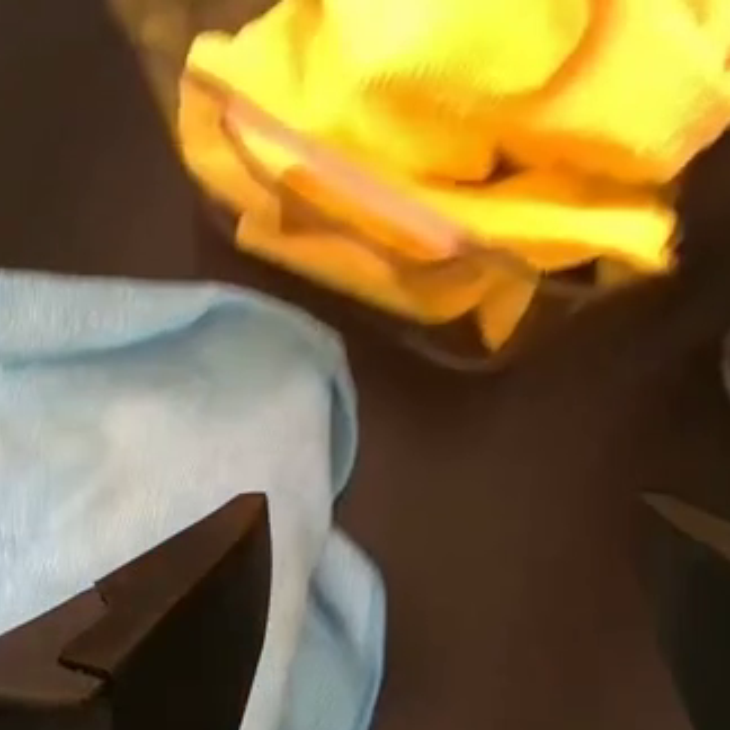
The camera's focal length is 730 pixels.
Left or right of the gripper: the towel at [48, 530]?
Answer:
I'm going with left.
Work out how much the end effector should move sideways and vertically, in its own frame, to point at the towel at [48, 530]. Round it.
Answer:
Move 12 centimeters left and 6 centimeters down.
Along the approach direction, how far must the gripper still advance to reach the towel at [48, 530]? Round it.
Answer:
About 11 centimeters.
